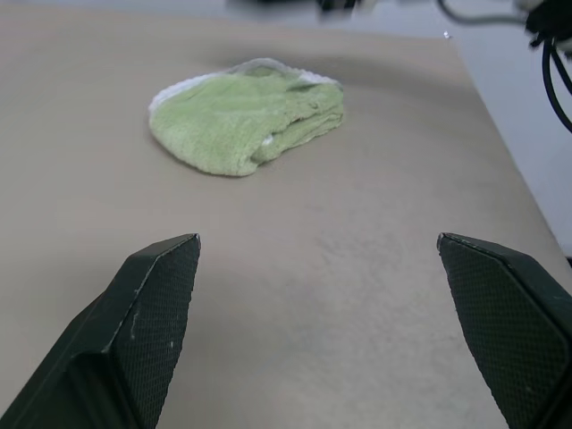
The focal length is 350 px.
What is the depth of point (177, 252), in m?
0.09
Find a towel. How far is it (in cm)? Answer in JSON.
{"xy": [246, 121], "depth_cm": 30.6}
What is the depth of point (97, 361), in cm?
5.6
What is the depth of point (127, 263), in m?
0.07
